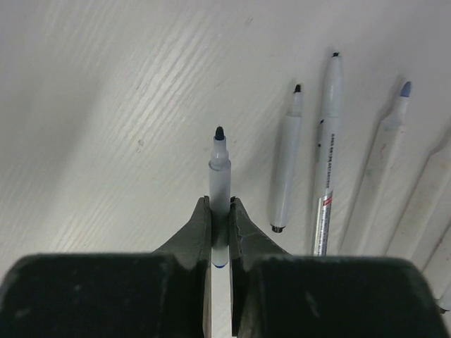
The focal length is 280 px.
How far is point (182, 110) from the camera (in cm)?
15.5
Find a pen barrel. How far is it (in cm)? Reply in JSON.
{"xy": [292, 123], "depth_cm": 14.8}
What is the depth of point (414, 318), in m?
0.030
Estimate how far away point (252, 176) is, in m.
0.163
